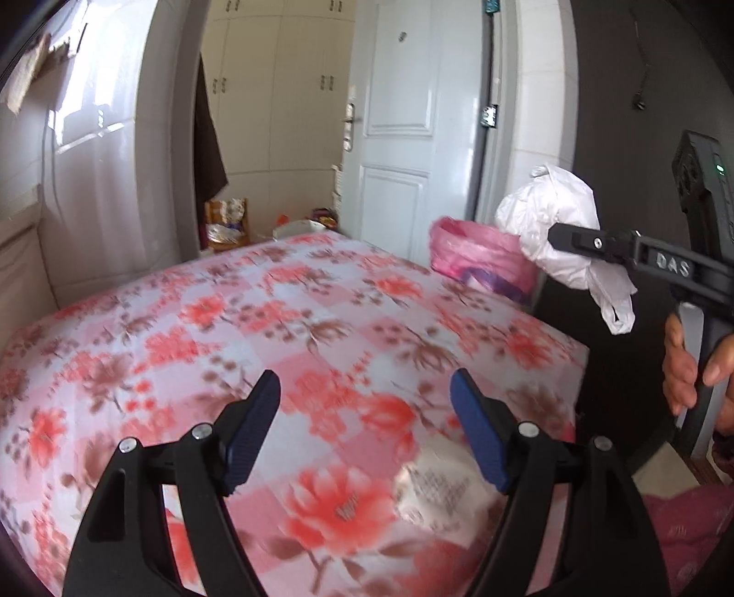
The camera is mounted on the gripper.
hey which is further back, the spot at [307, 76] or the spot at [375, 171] The spot at [307, 76].
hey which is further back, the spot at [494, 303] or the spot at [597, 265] The spot at [494, 303].
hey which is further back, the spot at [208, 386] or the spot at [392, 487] The spot at [208, 386].
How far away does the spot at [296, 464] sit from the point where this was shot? About 7.0 inches.
